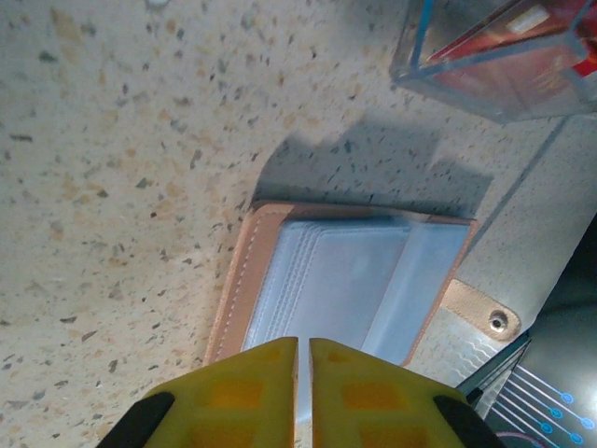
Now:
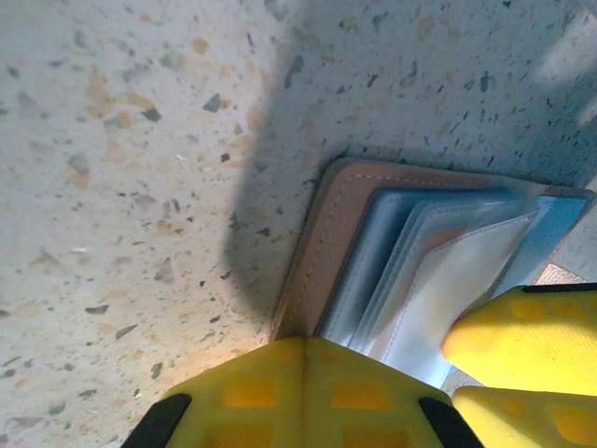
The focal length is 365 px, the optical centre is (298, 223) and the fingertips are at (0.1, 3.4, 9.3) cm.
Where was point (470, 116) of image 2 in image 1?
[342, 169]
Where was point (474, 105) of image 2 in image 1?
[343, 162]
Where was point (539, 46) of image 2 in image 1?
[389, 118]
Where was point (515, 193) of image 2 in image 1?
[398, 220]
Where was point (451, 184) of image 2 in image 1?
[340, 214]
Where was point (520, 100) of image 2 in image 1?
[384, 154]
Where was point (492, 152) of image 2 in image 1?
[371, 191]
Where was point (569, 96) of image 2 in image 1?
[429, 146]
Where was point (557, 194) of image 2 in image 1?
[439, 222]
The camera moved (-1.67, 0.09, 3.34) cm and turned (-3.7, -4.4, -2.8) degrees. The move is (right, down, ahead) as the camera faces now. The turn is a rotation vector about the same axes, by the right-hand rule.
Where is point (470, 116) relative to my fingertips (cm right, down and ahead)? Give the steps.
Same point in image 1: (342, 169)
Lens distortion: small
Corrected for the turn = (342, 169) rotated by (3.7, 4.4, 2.8) degrees = (375, 147)
Disparity in x = 375 - 470 = -95 px
Pixels from centre = 375 - 298 = 77 px
Depth = (focal length * move right - pixels from centre * move ahead) / disparity = (365 * (-1.67) - 77 * 3.34) / (-95) = (-609.55 - 257.18) / (-95) = -866.73 / (-95) = 9.1 cm
Right of the camera = (x - centre x) * depth / focal length = (470 - 298) * 9.1 / 365 = 4.3 cm
Down from the camera = (y - centre y) * depth / focal length = (116 - 223) * 9.1 / 365 = -2.7 cm
From the fingertips = (right, down, depth) - fingertips = (4.3, -2.7, 9.1) - (0.1, 3.4, 9.3) = (4.2, -6.1, -0.2) cm
Between the fingers? no
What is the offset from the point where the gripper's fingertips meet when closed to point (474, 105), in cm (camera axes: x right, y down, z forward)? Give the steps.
Same point in image 1: (343, 162)
Lens distortion: small
Corrected for the turn = (343, 162) rotated by (3.7, 4.4, 2.8) degrees = (376, 140)
Disparity in x = 376 - 474 = -98 px
Pixels from centre = 376 - 298 = 78 px
Depth = (focal length * move right - pixels from centre * move ahead) / disparity = (365 * (-1.67) - 78 * 3.34) / (-98) = (-609.55 - 260.52) / (-98) = -870.07 / (-98) = 8.9 cm
Right of the camera = (x - centre x) * depth / focal length = (474 - 298) * 8.9 / 365 = 4.3 cm
Down from the camera = (y - centre y) * depth / focal length = (105 - 223) * 8.9 / 365 = -2.9 cm
From the fingertips = (right, down, depth) - fingertips = (4.3, -2.9, 8.9) - (0.1, 3.4, 9.3) = (4.2, -6.3, -0.4) cm
Between the fingers? no
